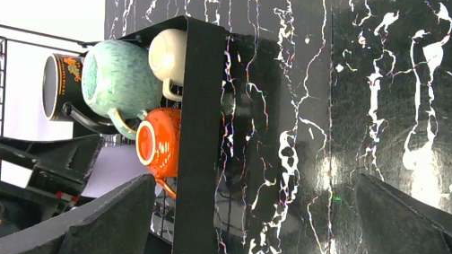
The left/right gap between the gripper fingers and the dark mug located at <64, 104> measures 274 millimetres to the left.
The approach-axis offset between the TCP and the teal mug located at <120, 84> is 256 millimetres.
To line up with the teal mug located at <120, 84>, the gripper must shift left.
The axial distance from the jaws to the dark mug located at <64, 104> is 276 millimetres.
